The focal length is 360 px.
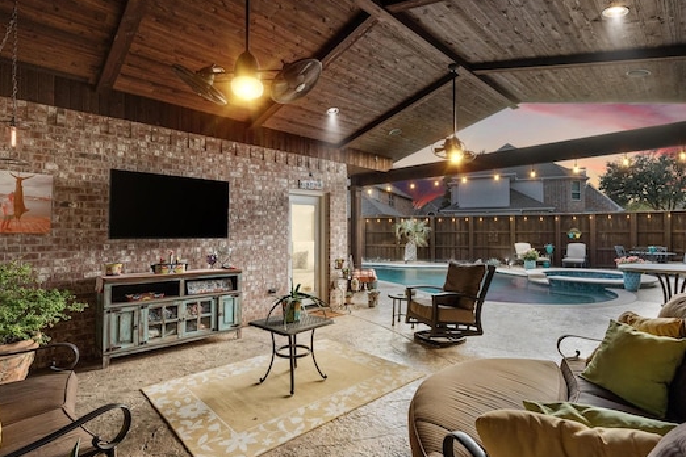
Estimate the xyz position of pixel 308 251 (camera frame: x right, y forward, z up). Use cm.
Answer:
(-63, 666, -43)

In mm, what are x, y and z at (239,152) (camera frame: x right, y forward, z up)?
(-1539, 5495, 1123)

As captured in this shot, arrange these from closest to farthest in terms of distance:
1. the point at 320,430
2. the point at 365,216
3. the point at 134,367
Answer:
the point at 320,430 → the point at 134,367 → the point at 365,216

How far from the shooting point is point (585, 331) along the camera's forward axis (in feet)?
15.4

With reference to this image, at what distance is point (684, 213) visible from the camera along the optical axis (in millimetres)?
10787

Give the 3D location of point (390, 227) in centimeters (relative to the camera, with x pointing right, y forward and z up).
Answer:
(213, 1600, 1)

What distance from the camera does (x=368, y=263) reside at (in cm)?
1524

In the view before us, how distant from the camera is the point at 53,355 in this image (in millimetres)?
3955

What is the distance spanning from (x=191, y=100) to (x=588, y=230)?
513 inches

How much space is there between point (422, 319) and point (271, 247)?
8.85 ft

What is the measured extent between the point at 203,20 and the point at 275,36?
2.33 ft

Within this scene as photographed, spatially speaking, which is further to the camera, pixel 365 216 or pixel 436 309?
pixel 365 216

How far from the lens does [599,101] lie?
190 inches

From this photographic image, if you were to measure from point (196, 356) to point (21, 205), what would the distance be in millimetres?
2343

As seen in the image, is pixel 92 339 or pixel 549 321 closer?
pixel 92 339

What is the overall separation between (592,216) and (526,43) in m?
10.8

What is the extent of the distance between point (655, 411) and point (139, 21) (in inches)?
181

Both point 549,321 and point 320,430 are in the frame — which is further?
point 549,321

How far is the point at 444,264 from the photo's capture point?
1375 centimetres

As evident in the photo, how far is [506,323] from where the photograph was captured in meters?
5.32

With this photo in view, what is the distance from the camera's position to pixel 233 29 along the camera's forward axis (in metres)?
3.71

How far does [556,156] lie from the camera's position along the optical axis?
5.83m

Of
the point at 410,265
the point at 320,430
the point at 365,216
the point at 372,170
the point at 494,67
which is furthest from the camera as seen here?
the point at 365,216
